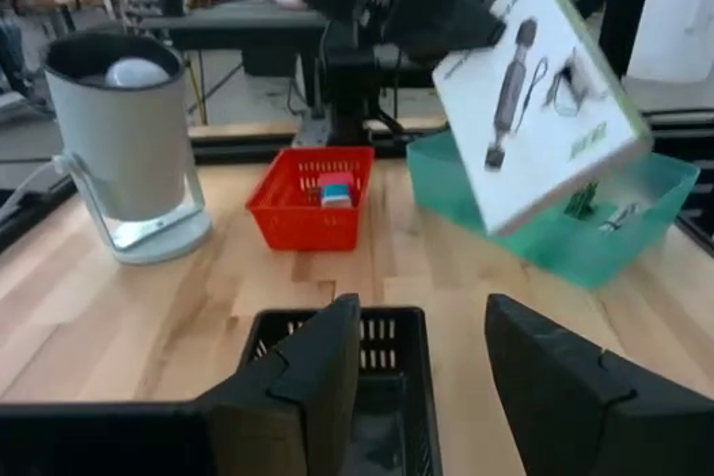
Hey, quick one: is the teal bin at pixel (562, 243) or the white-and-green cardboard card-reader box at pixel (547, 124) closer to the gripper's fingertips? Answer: white-and-green cardboard card-reader box
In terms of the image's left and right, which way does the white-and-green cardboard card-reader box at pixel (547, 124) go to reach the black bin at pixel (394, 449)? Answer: left
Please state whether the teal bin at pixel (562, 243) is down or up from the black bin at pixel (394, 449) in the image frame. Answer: up
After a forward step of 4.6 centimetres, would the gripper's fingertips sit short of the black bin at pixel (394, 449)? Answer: yep
